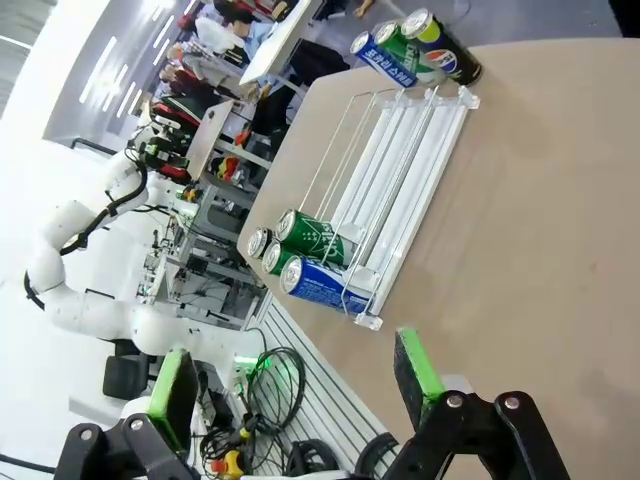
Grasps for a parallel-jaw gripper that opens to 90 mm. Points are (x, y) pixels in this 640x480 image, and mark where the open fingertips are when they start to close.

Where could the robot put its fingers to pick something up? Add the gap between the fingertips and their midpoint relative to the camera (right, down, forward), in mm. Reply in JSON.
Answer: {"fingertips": [[304, 306], [328, 246]], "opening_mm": 86, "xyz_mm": [-6, 36, 480]}

